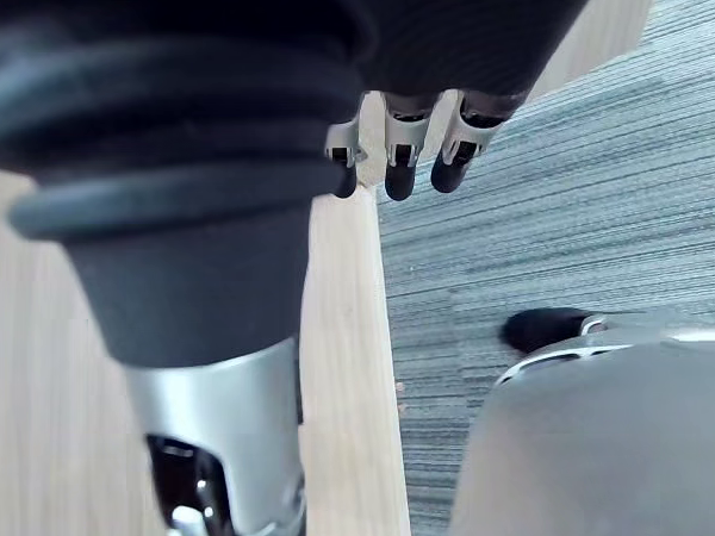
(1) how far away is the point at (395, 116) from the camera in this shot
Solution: 13.4 cm
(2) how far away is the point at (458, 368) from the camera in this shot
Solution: 59.7 cm
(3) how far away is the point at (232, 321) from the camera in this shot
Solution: 5.9 cm
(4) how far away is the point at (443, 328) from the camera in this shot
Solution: 61.8 cm
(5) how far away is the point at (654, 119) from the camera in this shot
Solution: 54.6 cm
